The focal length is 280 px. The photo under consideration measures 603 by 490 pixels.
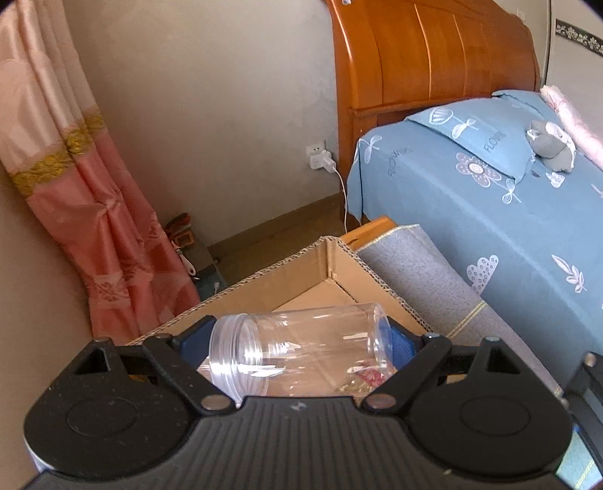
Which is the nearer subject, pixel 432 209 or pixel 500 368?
pixel 500 368

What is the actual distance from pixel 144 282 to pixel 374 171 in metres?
0.717

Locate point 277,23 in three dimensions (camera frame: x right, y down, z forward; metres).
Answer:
(-0.061, -0.700, 0.650)

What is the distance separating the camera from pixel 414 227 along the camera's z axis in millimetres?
388

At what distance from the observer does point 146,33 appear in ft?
1.650

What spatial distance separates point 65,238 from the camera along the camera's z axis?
1.513ft

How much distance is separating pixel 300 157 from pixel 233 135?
0.939ft

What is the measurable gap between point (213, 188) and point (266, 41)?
53.2 cm

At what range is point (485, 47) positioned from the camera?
32.33 inches

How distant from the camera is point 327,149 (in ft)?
3.439

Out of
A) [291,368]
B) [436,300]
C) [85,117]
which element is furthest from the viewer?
[85,117]

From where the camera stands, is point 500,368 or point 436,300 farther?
point 436,300

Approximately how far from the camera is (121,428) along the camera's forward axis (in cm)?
4.4

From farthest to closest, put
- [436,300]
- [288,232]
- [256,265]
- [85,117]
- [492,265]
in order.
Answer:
[288,232] > [256,265] > [492,265] > [85,117] > [436,300]

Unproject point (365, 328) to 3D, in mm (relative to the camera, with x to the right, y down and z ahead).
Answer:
(31, 35, 123)

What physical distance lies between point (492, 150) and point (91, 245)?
42.18 inches

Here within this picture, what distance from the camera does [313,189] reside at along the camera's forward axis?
1154 millimetres

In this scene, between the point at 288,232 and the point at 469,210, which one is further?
the point at 288,232

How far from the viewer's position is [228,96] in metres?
0.751

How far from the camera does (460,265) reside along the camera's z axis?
0.634 metres

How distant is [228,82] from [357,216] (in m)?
0.630

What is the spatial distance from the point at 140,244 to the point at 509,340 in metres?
0.715

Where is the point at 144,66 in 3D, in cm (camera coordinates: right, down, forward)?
(-42.3, -51.3, 56.6)
